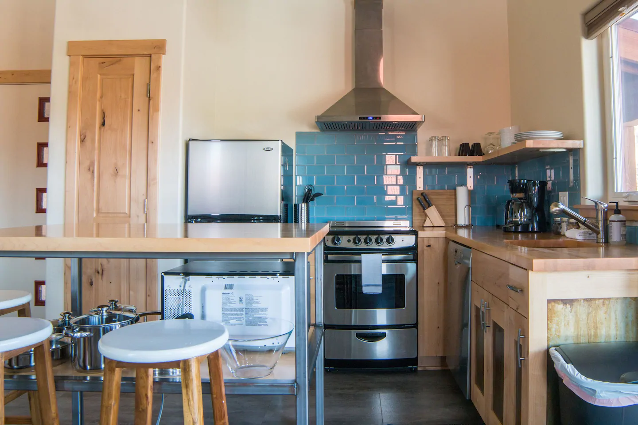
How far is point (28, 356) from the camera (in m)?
1.490
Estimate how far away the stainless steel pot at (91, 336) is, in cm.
138.6
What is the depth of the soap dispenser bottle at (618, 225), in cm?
195.2
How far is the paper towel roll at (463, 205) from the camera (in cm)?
327.5
